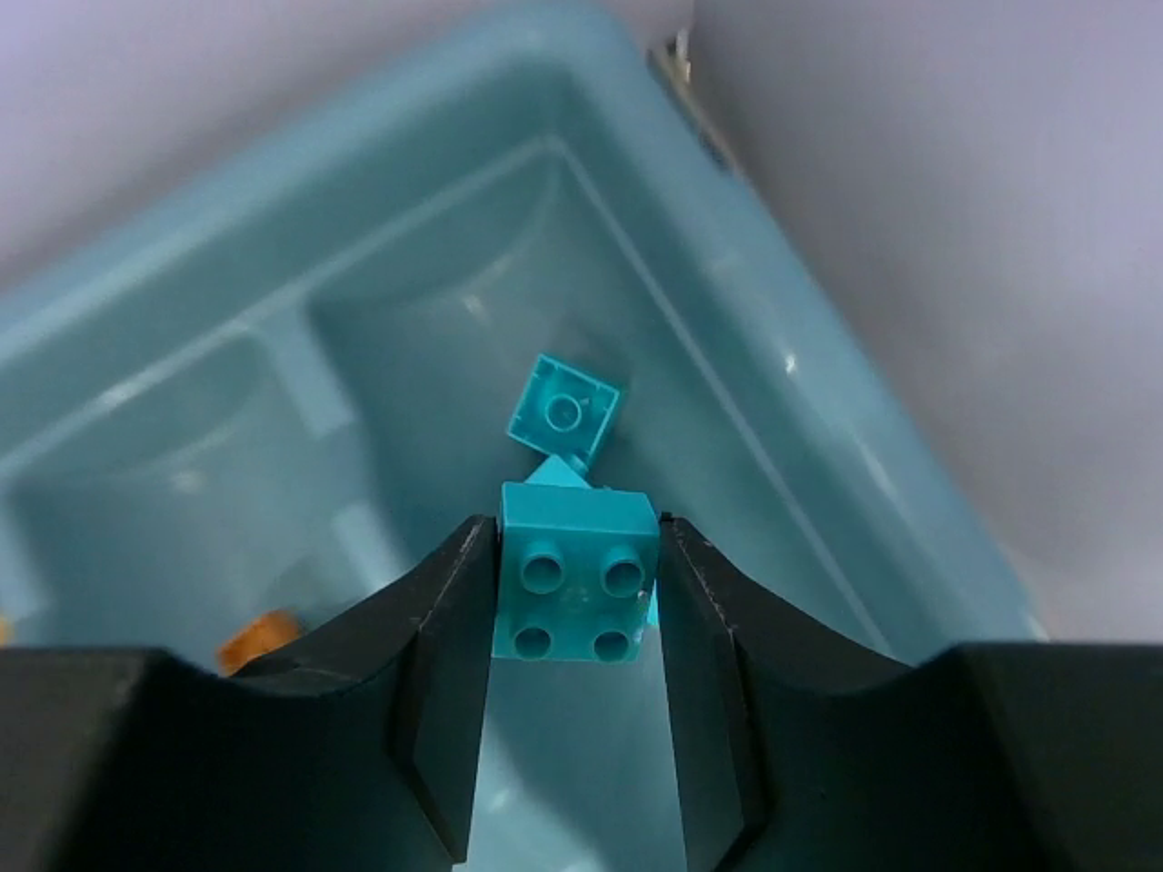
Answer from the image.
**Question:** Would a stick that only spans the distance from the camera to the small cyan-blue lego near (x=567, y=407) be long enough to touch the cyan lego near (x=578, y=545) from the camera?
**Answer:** yes

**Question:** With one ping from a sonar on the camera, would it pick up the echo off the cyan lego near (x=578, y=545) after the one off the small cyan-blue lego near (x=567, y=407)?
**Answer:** no

